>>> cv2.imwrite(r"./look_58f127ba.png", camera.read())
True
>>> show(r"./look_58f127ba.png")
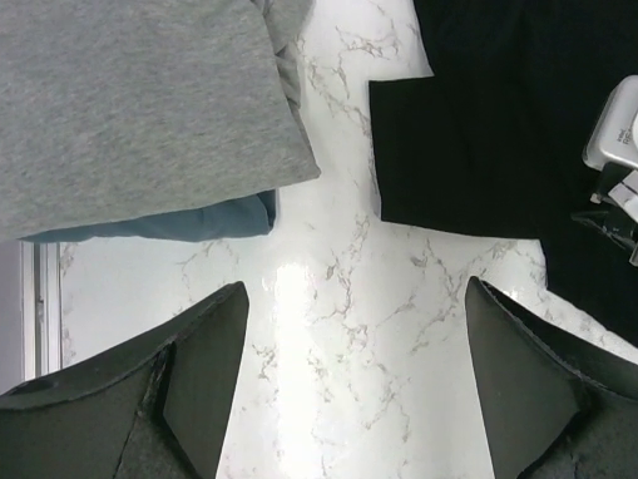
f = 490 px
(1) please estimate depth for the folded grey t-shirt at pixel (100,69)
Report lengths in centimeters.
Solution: 29.5 cm
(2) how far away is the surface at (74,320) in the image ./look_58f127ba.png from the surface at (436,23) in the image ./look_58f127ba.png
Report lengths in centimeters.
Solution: 37.3 cm
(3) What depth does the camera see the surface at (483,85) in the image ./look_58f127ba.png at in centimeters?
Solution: 37.1 cm
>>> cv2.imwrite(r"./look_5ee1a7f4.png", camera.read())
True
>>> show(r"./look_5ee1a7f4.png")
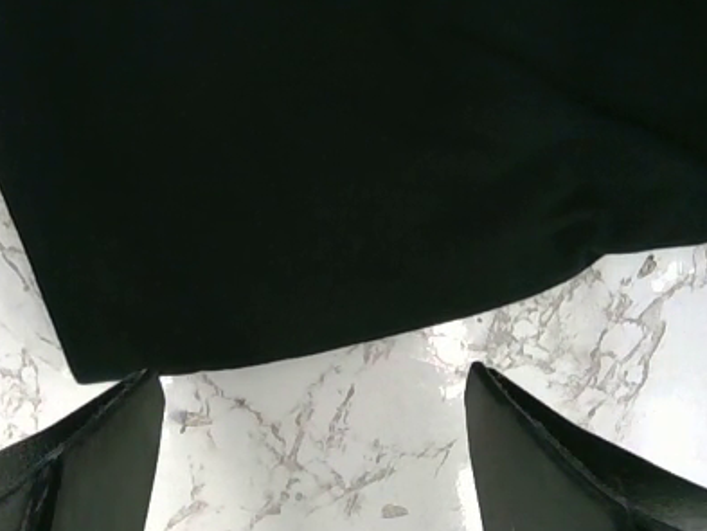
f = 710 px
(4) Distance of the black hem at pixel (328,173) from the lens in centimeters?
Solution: 20.7 cm
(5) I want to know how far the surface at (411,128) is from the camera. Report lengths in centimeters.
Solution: 20.8 cm
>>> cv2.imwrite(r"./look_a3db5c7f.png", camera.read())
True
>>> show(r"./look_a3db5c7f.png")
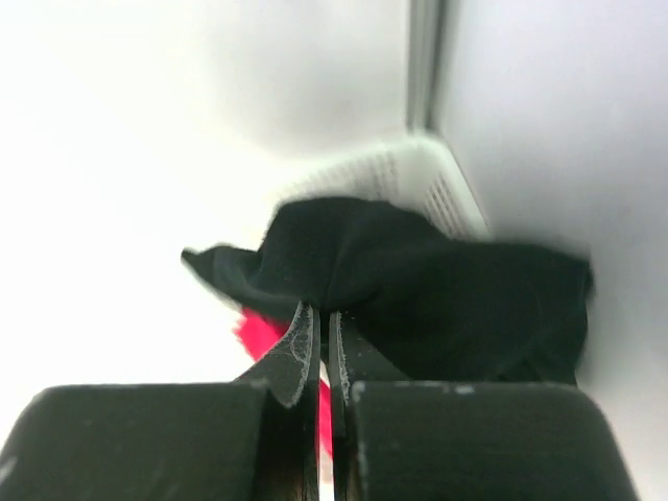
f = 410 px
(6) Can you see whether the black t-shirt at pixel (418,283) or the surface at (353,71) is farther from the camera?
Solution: The surface at (353,71)
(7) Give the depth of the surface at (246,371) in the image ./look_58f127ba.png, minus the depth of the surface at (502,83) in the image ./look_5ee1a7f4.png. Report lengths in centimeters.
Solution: 19.1 cm
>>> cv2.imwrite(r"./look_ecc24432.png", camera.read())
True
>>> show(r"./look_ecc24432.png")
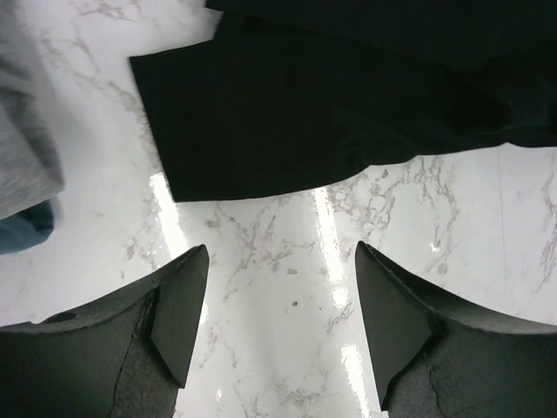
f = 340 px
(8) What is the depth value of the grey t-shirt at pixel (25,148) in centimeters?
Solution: 18.6 cm
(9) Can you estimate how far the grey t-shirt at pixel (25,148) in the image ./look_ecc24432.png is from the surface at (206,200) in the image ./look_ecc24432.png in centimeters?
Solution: 12.9 cm
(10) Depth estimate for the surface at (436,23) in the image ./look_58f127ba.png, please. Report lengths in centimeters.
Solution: 37.9 cm
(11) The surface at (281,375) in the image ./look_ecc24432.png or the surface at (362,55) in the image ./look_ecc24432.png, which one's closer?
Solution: The surface at (362,55) in the image ./look_ecc24432.png
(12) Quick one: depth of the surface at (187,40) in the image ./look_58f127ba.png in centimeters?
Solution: 31.9 cm
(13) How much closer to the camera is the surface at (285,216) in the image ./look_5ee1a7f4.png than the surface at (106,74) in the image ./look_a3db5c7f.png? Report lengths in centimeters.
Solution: 9.0 cm
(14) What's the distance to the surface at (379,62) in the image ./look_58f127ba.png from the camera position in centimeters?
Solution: 39.7 cm
